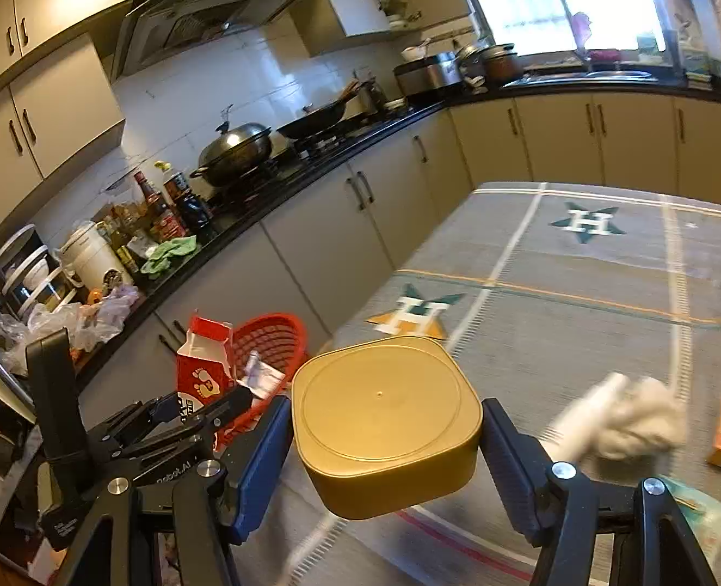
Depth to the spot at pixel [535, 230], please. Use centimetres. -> Approximately 39.2 centimetres.
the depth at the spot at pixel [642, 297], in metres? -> Approximately 0.238 metres.
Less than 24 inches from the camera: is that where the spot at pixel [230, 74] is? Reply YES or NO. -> NO.
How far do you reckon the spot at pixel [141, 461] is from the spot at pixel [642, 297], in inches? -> Approximately 16.4 inches.
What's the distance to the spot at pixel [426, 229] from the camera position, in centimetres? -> Approximately 146.5 centimetres.
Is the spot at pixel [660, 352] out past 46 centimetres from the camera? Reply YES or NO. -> NO.
